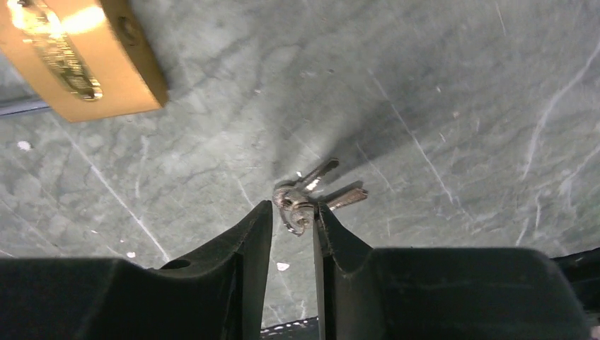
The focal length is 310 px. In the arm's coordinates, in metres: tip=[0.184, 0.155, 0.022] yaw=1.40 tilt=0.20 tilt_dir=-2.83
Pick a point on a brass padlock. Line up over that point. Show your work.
Brass padlock: at (76, 47)
Spot straight below the gripper: (297, 185)
Offset right in the image ≈ -0.073 m
Offset up in the image ≈ 0.076 m
Image right, in the arm's axes = (cos(yaw), sin(yaw)) = (cos(1.40), sin(1.40)) = (0.170, 0.985)
Image up, in the arm's axes = (-sin(yaw), cos(yaw)) = (-0.985, 0.170)
Move = offset right × image right + offset up × image up = -0.073 × (0.170, 0.985) + 0.076 × (-0.985, 0.170) = (-0.087, -0.059) m
Goal = tip + move = (0.184, 0.155) + (-0.087, -0.059) = (0.097, 0.096) m
Distance to move = √((-0.087)² + (-0.059)²) = 0.105 m
Lined up already (within 0.02 m)? 0.105 ≥ 0.02, so no
